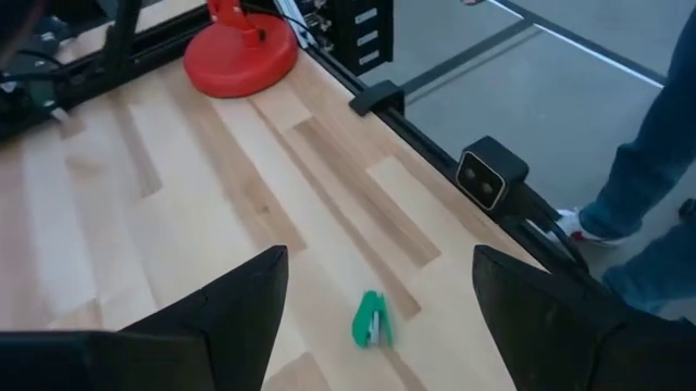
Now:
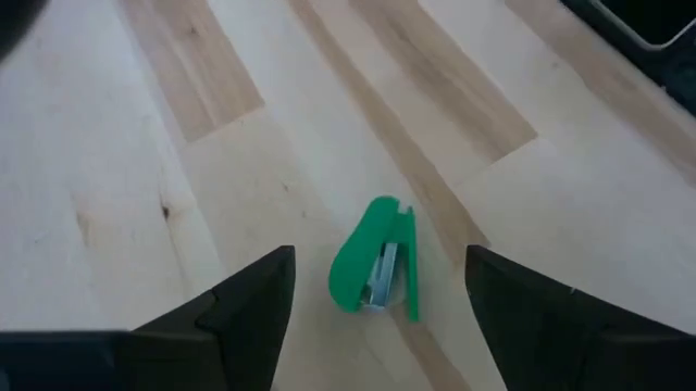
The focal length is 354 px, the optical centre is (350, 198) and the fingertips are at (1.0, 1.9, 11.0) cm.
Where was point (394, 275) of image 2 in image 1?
[379, 325]
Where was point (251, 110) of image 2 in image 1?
[302, 250]
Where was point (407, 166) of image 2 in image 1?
[380, 273]
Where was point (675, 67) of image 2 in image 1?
[500, 215]
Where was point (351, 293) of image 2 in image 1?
[362, 337]
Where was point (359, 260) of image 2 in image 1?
[363, 320]
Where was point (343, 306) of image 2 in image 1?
[359, 344]
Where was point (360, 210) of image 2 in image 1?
[360, 297]
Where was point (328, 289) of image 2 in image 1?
[352, 336]
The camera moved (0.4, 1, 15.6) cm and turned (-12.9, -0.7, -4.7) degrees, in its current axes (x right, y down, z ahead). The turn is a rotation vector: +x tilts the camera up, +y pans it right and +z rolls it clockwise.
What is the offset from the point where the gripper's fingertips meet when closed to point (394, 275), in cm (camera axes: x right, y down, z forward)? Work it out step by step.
Match in image 1: (379, 325)
Lens distortion: small
With the camera's turn undone = (379, 325) rotated by (12.9, 0.7, 4.7) degrees = (375, 243)
Disparity in y = 243 - 275 = -32 px
Pixels from centre = 243 - 198 = 45 px
Depth = (focal length × move down - pixels from centre × move ahead) / disparity = (354 × 1 - 45 × 15.6) / (-32) = (354 - 702) / (-32) = -348 / (-32) = 10.9 cm
Right of the camera = (x - centre x) × depth / focal length = (394 - 350) × 10.9 / 354 = 1.4 cm
Down from the camera = (y - centre y) × depth / focal length = (275 - 198) × 10.9 / 354 = 2.4 cm
From the fingertips = (right, down, depth) - fingertips = (1.4, 2.4, 10.9) - (1.0, 1.9, 11.0) = (0.4, 0.5, -0.1) cm
Would the fingertips close on that exact spot? yes
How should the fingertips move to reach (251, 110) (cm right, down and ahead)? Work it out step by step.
Match in image 1: (302, 250)
Lens distortion: small
With the camera's turn undone = (302, 250) rotated by (12.9, 0.7, 4.7) degrees = (306, 166)
Disparity in y = 166 - 110 = 56 px
Pixels from centre = 166 - 198 = -32 px
Depth = (focal length × move down - pixels from centre × move ahead) / disparity = (354 × 1 - (-32) × 15.6) / 56 = (354 - (-499.2)) / 56 = 853.2 / 56 = 15.2 cm
Right of the camera = (x - centre x) × depth / focal length = (251 - 350) × 15.2 / 354 = -4.3 cm
Down from the camera = (y - centre y) × depth / focal length = (110 - 198) × 15.2 / 354 = -3.8 cm
From the fingertips = (right, down, depth) - fingertips = (-4.3, -3.8, 15.2) - (1.0, 1.9, 11.0) = (-5.3, -5.7, 4.2) cm
Would the fingertips close on that exact spot? no
